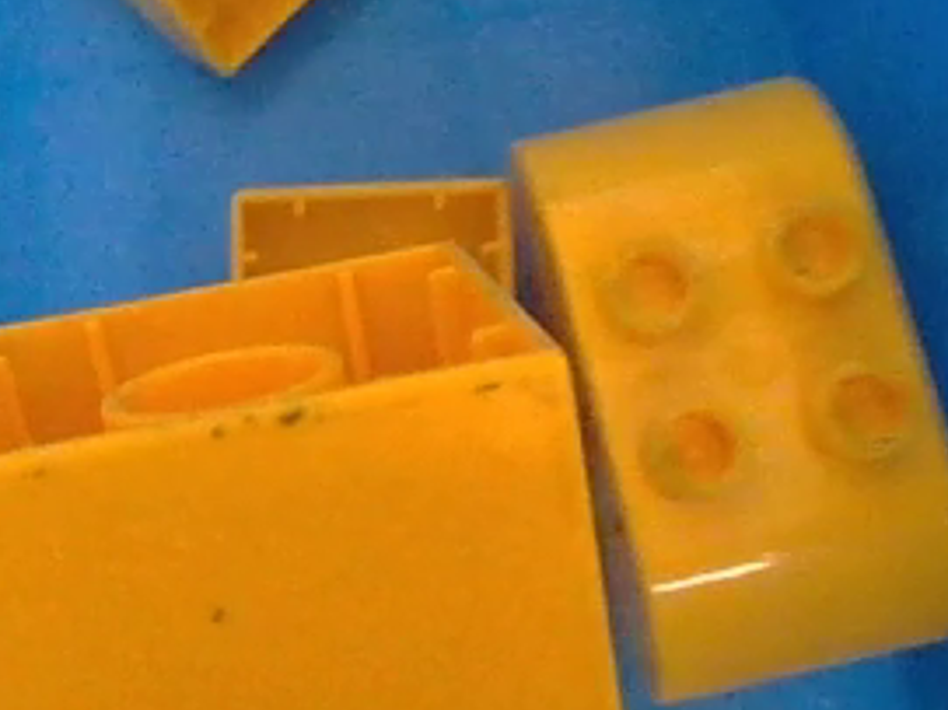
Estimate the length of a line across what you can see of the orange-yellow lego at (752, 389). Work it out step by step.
Actual size ≈ 5.8 cm
Endpoints: (677, 105), (826, 663)
Size in the image = √((826 − 677)² + (663 − 105)²) = 578 px
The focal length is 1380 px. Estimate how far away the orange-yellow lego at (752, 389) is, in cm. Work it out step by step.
Depth = focal length × actual size / size in the image = 1380 × 5.8 / 578 = 13.8 cm
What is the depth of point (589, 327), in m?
0.133
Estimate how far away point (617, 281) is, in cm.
13.2
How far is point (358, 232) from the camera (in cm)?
15.5
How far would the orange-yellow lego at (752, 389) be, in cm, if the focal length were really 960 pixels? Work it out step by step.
Depth = focal length × actual size / size in the image = 960 × 5.8 / 578 = 9.6 cm
